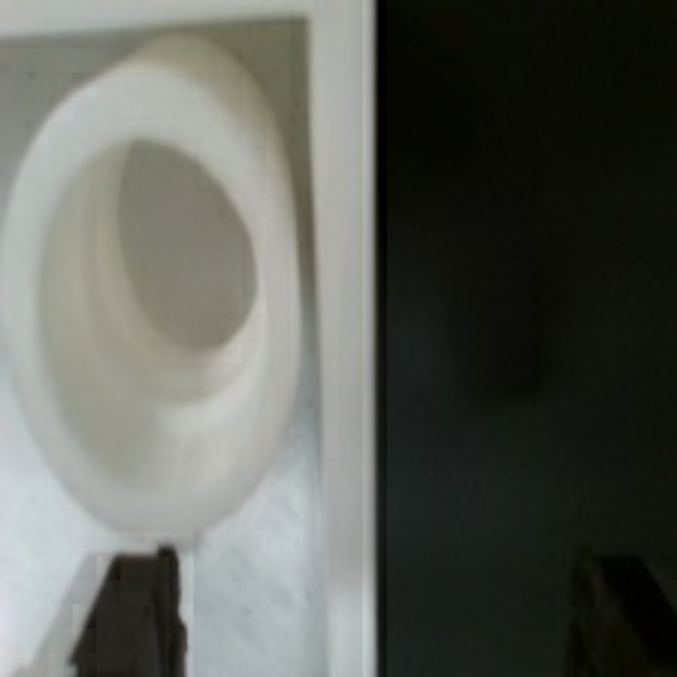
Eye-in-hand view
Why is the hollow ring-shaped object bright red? It isn't red; the hollow ring-shaped object is white or off-white.
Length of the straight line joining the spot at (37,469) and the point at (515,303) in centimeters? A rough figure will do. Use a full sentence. Measured in 3D, the distance from the spot at (37,469) to the point at (515,303) is 9 centimetres.
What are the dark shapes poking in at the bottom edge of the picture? The gripper's fingertips
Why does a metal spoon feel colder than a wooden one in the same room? Metal conducts heat away from your hand faster than wood does.
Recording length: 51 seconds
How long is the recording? 51 seconds
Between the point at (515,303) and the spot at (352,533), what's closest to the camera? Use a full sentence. Between the spot at (352,533) and the point at (515,303), the nearer to the camera turns out to be the spot at (352,533).
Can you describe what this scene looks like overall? A thick, pale hollow ring sits on a light grey surface on the left, next to a white vertical strip. The right side is a plain, very dark area. Two dark gripper tips poke in along the bottom edge.
